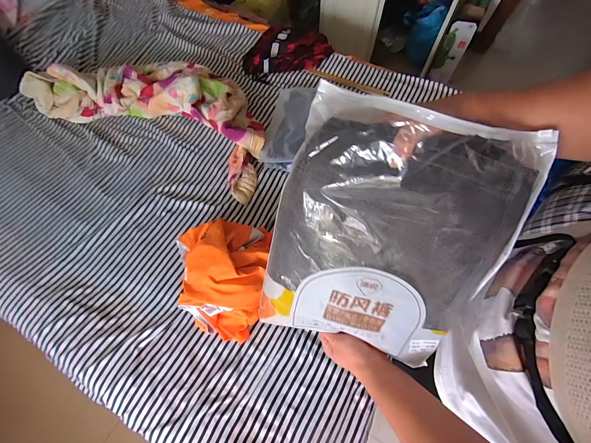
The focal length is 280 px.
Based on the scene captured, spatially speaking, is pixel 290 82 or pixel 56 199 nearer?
pixel 56 199

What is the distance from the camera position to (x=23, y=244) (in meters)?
0.880

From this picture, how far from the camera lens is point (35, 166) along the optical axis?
1019 millimetres

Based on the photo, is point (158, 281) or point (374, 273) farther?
point (158, 281)

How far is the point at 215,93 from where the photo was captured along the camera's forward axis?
1.059 meters

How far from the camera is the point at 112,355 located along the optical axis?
2.415 ft

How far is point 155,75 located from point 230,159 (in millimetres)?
537

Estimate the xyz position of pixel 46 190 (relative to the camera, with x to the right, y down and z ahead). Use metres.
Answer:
(-0.890, -0.112, 0.983)

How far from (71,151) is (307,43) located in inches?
41.99

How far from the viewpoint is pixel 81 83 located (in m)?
1.030

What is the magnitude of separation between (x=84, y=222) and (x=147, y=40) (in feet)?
3.064

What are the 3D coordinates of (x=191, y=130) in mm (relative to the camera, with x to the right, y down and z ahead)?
(-403, -351, 1064)

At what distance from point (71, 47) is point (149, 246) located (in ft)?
3.648

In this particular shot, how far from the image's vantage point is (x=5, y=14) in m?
1.220

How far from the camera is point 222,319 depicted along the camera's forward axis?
0.748m

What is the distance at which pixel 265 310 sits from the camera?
443 millimetres

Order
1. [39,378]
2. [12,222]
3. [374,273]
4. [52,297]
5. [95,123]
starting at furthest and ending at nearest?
[39,378] → [95,123] → [12,222] → [52,297] → [374,273]

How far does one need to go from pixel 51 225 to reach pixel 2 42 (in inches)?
38.78

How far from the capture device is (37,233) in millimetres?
899

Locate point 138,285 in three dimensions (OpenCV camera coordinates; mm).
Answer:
(-477, 195, 833)

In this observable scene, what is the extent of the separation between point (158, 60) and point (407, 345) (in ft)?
4.639

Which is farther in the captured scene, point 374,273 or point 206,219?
point 206,219

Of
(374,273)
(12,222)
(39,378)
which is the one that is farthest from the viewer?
(39,378)
